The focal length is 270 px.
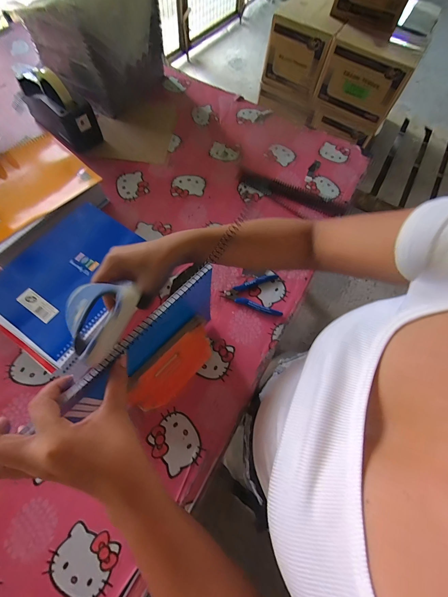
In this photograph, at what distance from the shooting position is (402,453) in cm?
16.3

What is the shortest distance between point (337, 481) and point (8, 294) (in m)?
0.531

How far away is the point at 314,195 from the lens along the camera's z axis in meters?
0.633

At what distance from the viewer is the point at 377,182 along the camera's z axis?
183.4cm

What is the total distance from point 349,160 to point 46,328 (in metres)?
0.782

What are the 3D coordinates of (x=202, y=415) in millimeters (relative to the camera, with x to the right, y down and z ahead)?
(-36, 193, 436)

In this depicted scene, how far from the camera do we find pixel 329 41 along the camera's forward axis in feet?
4.311

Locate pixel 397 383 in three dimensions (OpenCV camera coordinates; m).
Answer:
(0.122, 0.059, 0.186)

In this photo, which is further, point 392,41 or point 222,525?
point 392,41

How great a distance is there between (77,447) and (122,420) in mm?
39

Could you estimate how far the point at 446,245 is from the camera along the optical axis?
20.0 cm

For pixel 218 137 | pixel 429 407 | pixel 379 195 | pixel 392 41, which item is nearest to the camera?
pixel 429 407

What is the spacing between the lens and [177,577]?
22.5cm

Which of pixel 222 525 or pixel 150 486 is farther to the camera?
pixel 222 525

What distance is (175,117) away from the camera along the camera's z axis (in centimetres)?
72.1

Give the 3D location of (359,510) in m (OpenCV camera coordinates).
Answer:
(0.080, 0.125, 0.156)

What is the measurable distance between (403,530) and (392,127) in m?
2.580

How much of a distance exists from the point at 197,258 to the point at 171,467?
31.6 centimetres

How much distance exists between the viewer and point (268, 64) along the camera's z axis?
5.076ft

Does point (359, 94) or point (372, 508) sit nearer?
point (372, 508)

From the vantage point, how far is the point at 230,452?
559 mm

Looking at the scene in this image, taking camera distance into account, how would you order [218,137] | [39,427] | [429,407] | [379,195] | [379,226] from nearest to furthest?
[429,407] → [39,427] → [379,226] → [218,137] → [379,195]

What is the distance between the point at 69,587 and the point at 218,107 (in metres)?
1.036
